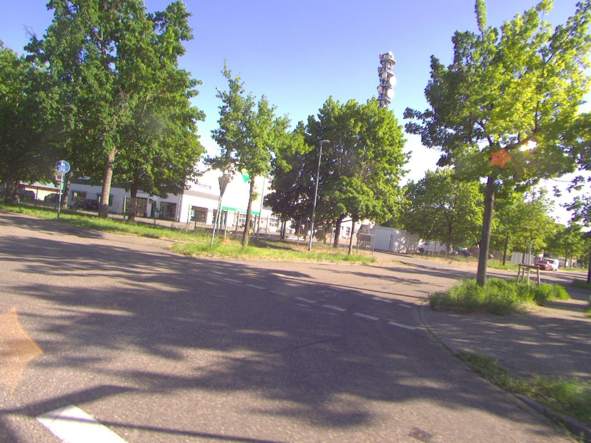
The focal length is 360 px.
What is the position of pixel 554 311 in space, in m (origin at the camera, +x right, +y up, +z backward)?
(7.06, -2.36, -9.51)

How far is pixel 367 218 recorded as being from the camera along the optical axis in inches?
1112

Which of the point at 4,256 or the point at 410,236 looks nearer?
the point at 4,256

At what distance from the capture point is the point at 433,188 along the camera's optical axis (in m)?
40.7

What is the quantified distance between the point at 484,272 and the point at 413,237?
1305 inches

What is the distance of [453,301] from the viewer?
29.8 ft

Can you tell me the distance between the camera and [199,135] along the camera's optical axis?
94.2 ft

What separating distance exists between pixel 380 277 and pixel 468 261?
33.6m

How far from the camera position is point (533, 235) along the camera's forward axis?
1413cm

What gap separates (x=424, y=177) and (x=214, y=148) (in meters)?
31.8

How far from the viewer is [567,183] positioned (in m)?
9.31

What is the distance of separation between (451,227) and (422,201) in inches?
198

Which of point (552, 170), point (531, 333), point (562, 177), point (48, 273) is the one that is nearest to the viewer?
point (531, 333)

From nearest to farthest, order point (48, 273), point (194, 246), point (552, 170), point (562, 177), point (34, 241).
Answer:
point (48, 273)
point (552, 170)
point (562, 177)
point (34, 241)
point (194, 246)

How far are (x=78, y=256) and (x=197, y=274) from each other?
11.5ft

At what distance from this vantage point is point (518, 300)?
348 inches

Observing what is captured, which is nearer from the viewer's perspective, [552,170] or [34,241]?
[552,170]

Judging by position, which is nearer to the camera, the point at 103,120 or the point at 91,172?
the point at 103,120

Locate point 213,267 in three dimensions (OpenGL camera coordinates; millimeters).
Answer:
(-2509, -1377, -11369)

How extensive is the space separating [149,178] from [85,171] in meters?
7.34

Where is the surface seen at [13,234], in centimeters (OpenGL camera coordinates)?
(-984, -47, -1328)

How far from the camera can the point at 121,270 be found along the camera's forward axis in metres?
8.60

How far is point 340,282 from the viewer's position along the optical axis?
458 inches
